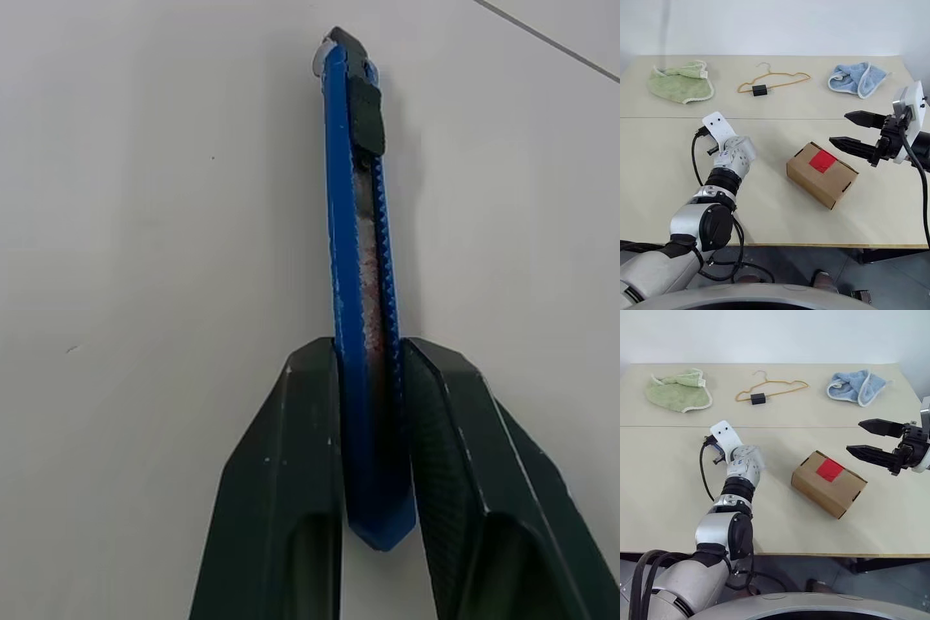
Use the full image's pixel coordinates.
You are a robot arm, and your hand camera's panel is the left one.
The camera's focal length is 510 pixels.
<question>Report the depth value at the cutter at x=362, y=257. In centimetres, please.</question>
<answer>10.0</answer>
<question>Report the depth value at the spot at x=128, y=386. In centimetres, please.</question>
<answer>10.2</answer>
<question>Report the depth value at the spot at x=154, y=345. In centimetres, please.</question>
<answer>10.5</answer>
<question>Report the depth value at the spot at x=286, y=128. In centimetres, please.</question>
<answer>12.7</answer>
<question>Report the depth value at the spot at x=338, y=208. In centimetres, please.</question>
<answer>10.3</answer>
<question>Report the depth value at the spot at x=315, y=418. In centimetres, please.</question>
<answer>6.9</answer>
